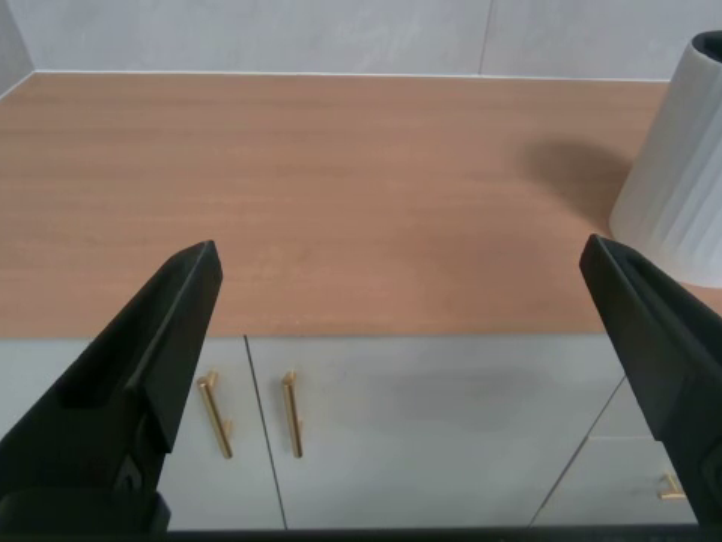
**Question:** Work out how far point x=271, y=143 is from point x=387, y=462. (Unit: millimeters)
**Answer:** 454 mm

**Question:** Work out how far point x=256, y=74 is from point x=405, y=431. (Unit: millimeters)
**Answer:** 656 mm

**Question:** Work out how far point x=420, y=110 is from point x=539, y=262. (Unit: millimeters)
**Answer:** 387 mm

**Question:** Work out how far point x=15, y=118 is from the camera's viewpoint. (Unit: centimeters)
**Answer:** 69.5 cm

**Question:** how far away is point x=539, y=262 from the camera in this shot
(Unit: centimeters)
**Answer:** 48.2 cm

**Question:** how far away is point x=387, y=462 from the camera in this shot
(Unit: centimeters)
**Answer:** 64.3 cm

